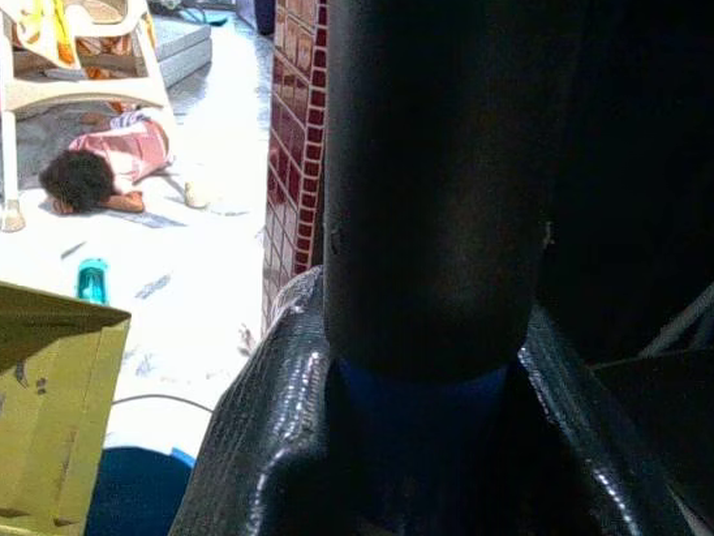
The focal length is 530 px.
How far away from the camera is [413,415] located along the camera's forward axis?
5.9 cm

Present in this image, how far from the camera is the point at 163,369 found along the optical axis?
1111 millimetres

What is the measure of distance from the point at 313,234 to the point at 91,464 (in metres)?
0.370

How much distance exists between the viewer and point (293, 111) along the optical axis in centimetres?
57.6

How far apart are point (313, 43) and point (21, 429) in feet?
1.751

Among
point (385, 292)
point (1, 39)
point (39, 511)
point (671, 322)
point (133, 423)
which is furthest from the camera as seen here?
point (1, 39)

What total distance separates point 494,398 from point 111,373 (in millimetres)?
686

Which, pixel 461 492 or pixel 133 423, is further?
pixel 133 423

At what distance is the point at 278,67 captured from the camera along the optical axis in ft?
2.036

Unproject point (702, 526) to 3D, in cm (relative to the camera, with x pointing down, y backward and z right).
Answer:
(25.5, -53.4, 34.2)

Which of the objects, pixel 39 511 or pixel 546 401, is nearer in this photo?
pixel 546 401

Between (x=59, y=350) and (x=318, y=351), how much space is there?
2.239ft

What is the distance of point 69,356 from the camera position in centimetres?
64.2

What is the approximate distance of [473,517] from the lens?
0.069 metres

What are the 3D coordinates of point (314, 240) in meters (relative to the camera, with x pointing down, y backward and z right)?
(-0.033, -0.619, -0.050)

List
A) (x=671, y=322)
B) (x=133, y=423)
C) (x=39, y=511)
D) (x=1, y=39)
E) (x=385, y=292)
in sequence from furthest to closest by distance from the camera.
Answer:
(x=1, y=39), (x=133, y=423), (x=671, y=322), (x=39, y=511), (x=385, y=292)

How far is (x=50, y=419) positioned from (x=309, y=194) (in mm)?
401

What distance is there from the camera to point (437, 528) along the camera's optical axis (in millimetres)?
67

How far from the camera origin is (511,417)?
0.064 meters

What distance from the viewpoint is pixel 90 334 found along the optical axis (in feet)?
2.166

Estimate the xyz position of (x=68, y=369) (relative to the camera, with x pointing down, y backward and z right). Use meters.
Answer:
(0.123, -0.637, -0.350)

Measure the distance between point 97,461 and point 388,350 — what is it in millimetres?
672

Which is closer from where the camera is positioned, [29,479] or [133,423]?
[29,479]
